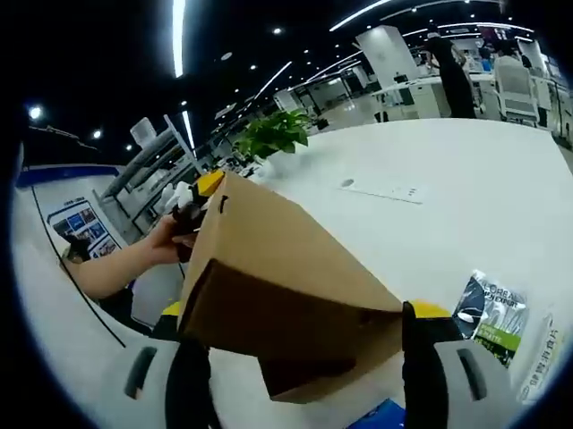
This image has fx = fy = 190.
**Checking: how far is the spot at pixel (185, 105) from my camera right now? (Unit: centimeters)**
307.7

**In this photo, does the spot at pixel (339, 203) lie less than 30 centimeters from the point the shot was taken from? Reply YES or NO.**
NO

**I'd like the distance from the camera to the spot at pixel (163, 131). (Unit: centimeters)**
178.5

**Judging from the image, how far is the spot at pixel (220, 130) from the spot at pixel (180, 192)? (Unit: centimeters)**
592.1

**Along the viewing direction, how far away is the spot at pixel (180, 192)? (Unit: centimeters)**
30.3

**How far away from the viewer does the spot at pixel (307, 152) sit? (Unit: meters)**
1.083

